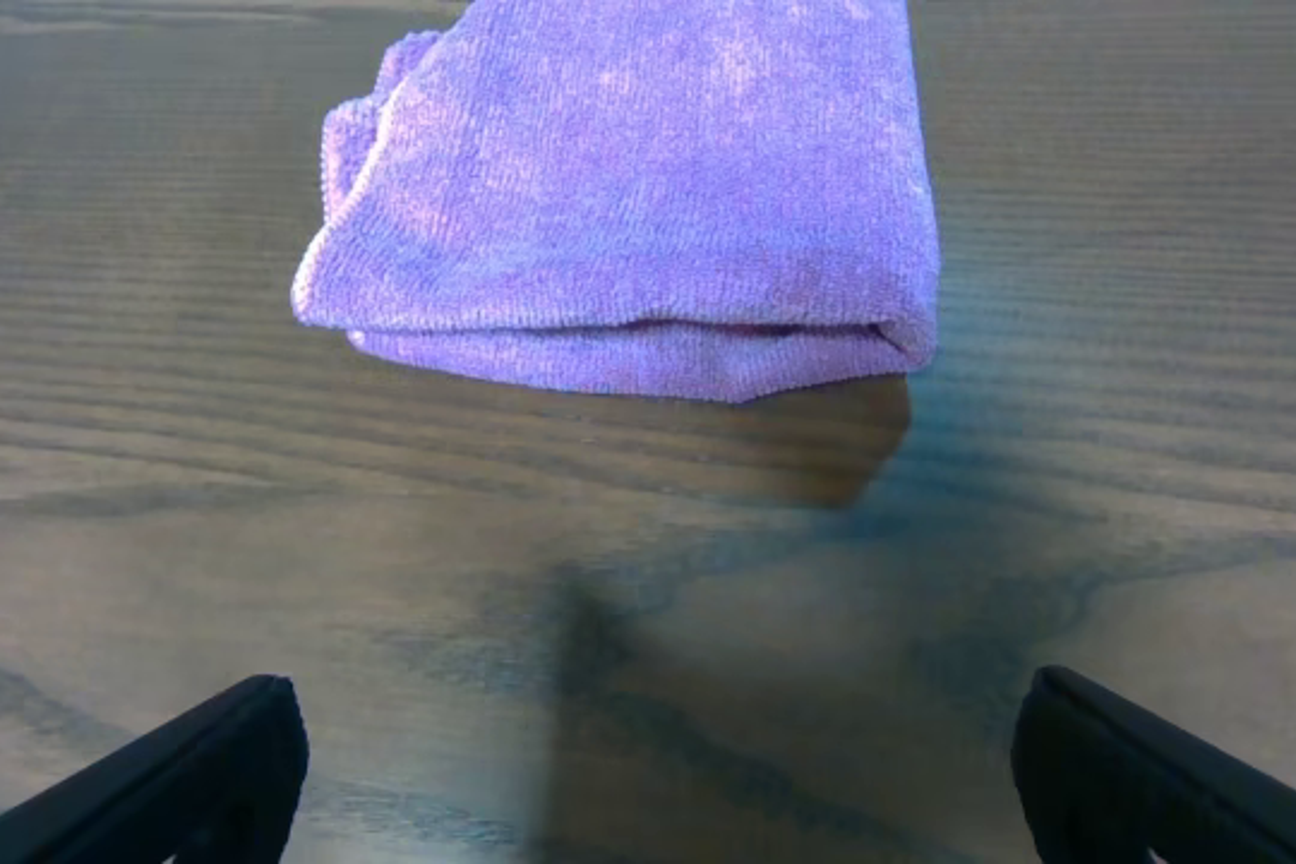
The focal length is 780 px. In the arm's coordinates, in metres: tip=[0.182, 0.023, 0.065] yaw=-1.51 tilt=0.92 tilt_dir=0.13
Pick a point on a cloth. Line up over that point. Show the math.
Cloth: at (630, 214)
Where the gripper would land: (670, 755)
Error right in the image ≈ -0.007 m
Error up in the image ≈ 0.115 m
Image right, in the arm's axes = (cos(yaw), sin(yaw)) = (cos(-1.51), sin(-1.51)) = (0.061, -0.998)
Image up, in the arm's axes = (-sin(yaw), cos(yaw)) = (0.998, 0.061)
Move = error right × image right + error up × image up = -0.007 × (0.061, -0.998) + 0.115 × (0.998, 0.061) = (0.114, 0.014) m
Goal = tip + move = (0.182, 0.023) + (0.114, 0.014) = (0.296, 0.037) m
Length of the move = √(0.114² + 0.014²) = 0.115 m
Already lined up (within 0.02 m)? 0.115 ≥ 0.02, so no
